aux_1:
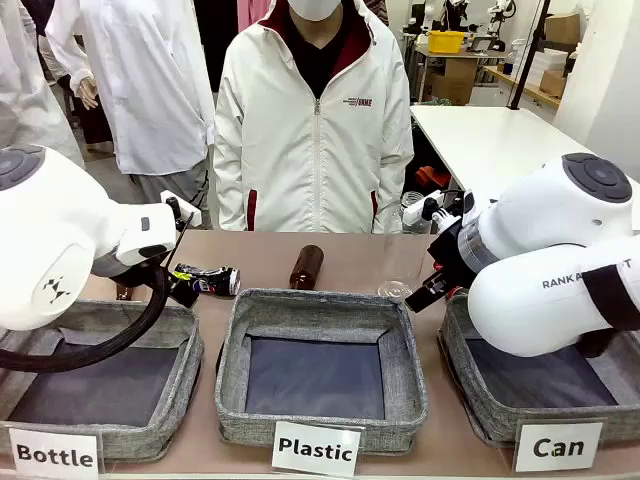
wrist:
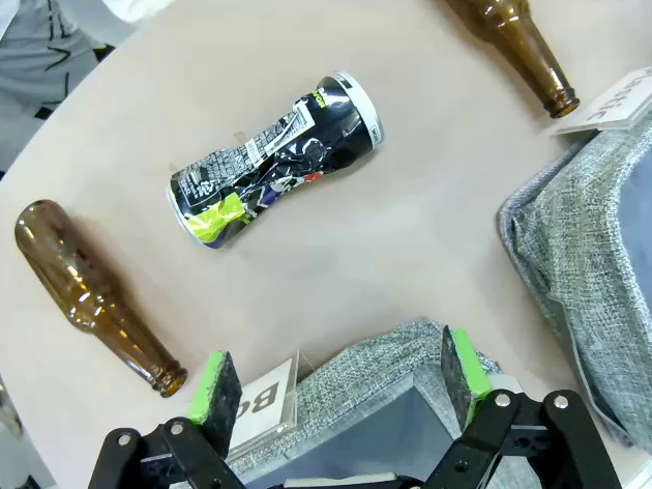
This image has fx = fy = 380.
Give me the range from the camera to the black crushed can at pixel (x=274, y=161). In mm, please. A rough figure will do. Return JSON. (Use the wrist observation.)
{"value_mm": 214}
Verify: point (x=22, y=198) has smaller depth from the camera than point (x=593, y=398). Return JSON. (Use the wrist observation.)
{"value": false}
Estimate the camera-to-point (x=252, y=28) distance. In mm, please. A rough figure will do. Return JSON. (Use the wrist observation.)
{"value_mm": 276}
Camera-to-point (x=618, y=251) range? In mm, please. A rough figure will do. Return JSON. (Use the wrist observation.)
{"value_mm": 117}
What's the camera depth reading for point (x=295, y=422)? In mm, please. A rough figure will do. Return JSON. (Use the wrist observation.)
{"value_mm": 163}
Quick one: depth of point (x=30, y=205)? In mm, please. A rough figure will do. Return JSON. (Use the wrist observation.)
{"value_mm": 238}
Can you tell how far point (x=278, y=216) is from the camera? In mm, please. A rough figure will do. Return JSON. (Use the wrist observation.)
{"value_mm": 254}
